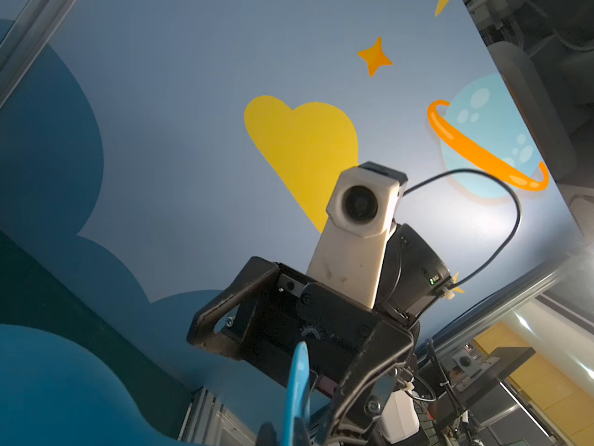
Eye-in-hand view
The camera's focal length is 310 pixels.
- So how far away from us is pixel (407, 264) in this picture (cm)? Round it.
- 26 cm
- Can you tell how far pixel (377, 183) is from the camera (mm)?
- 183 mm
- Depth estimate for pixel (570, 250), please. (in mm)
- 746 mm
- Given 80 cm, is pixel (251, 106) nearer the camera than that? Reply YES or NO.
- YES
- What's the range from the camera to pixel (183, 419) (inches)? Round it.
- 27 in
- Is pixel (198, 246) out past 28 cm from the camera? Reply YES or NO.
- YES
